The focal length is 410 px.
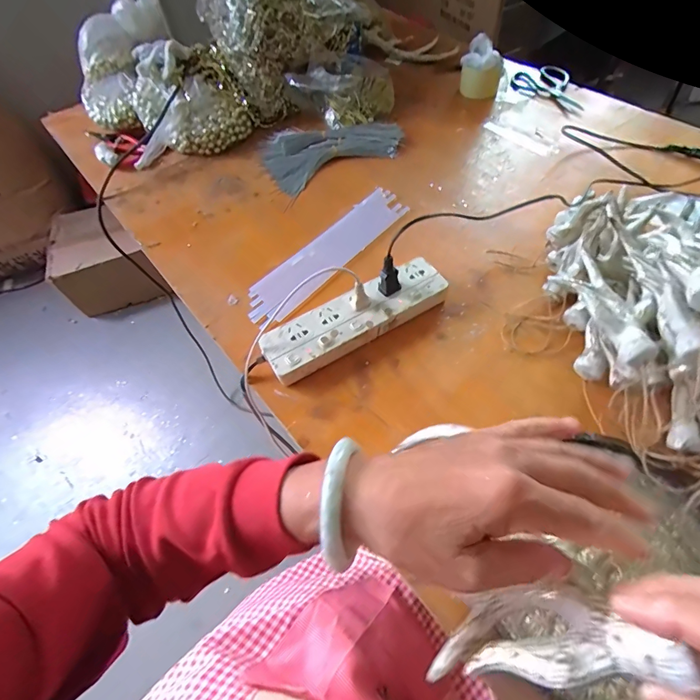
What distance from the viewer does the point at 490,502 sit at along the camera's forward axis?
0.602 ft

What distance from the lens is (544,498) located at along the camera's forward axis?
0.185 m

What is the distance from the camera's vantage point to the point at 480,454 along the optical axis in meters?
0.203

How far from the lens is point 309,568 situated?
533mm

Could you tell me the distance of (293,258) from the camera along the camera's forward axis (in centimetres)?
61.8

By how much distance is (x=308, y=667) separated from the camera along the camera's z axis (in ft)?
1.342

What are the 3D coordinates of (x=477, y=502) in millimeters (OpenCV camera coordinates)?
(58, 69, 186)

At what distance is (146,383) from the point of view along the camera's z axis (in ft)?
4.500

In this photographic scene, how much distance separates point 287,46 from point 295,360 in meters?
0.666

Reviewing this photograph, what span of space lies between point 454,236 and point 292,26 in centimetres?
52.0

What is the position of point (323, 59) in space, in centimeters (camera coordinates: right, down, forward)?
(-5.3, -59.5, 84.1)

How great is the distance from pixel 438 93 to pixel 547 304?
63.1 cm

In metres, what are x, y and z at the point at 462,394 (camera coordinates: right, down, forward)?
(0.136, 0.054, 0.496)

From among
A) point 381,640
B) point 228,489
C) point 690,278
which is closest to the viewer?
point 228,489

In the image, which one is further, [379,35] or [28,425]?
[28,425]

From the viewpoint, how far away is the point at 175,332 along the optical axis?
1436 mm

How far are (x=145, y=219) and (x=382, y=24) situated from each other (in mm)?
779

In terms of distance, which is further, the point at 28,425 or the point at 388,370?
the point at 28,425

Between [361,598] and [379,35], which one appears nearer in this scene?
[361,598]

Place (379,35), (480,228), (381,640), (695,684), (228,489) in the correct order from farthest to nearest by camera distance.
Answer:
(379,35)
(480,228)
(381,640)
(228,489)
(695,684)

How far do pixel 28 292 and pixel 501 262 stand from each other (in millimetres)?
1687

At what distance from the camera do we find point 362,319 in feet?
1.709

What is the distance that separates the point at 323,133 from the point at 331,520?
788mm
